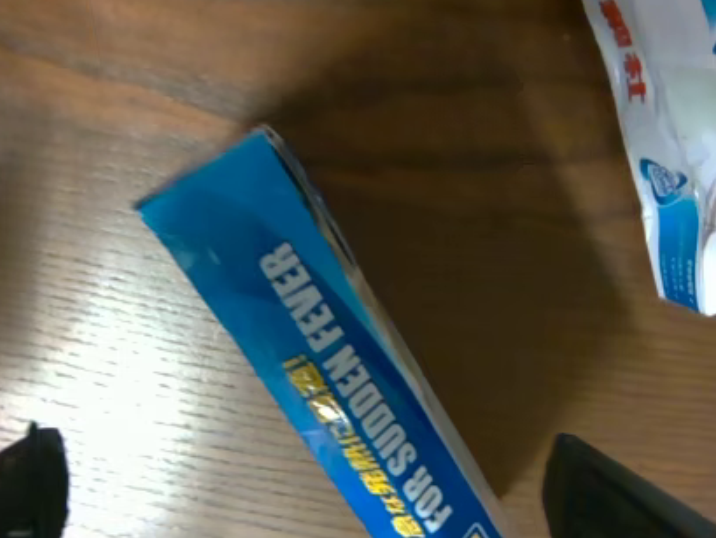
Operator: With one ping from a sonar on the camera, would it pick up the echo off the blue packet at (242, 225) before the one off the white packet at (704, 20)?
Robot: Yes.
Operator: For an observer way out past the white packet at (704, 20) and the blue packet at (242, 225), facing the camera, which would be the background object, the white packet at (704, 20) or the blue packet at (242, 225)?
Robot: The blue packet.
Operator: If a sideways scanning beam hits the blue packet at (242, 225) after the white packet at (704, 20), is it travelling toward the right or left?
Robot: Left.
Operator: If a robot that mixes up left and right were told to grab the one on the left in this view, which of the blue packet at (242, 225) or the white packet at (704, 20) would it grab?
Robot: The white packet.
